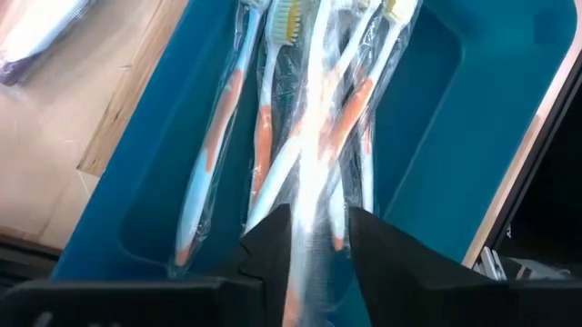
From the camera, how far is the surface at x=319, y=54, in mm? 161
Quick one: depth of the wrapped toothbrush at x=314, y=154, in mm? 171
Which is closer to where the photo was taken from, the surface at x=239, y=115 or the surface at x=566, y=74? surface at x=239, y=115
